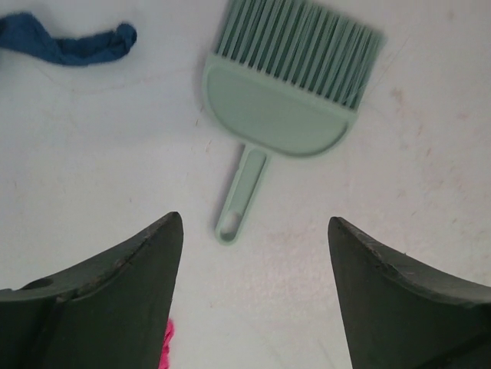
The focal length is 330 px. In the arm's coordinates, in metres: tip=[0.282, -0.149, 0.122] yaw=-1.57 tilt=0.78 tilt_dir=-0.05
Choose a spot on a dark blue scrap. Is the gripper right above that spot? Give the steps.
Dark blue scrap: pixel (16, 32)
Going straight down, the gripper lands at: (247, 193)
Gap right in the picture ≈ -0.160 m
Gap up in the picture ≈ 0.116 m
Picture right, in the arm's axes = (cos(yaw), sin(yaw)) = (cos(-1.57), sin(-1.57)) = (0.001, -1.000)
Picture up, in the arm's axes = (-sin(yaw), cos(yaw)) = (1.000, 0.001)
Move = gap right × picture right + gap up × picture up = -0.160 × (0.001, -1.000) + 0.116 × (1.000, 0.001) = (0.116, 0.160) m
Goal = tip + move = (0.282, -0.149) + (0.116, 0.160) = (0.398, 0.011) m
Distance to move = √(0.116² + 0.160²) = 0.198 m
Lined up (within 0.02 m)? 0.198 ≥ 0.02, so no
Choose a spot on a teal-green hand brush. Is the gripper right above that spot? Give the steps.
Teal-green hand brush: pixel (289, 64)
Going straight down, the gripper lands at: (247, 193)
Gap right in the picture ≈ 0.032 m
Gap up in the picture ≈ 0.098 m
Picture right, in the arm's axes = (cos(yaw), sin(yaw)) = (cos(-1.57), sin(-1.57)) = (0.001, -1.000)
Picture up, in the arm's axes = (-sin(yaw), cos(yaw)) = (1.000, 0.001)
Move = gap right × picture right + gap up × picture up = 0.032 × (0.001, -1.000) + 0.098 × (1.000, 0.001) = (0.098, -0.032) m
Goal = tip + move = (0.282, -0.149) + (0.098, -0.032) = (0.380, -0.181) m
Distance to move = √(0.098² + (-0.032)²) = 0.103 m
Lined up (within 0.02 m)? 0.103 ≥ 0.02, so no
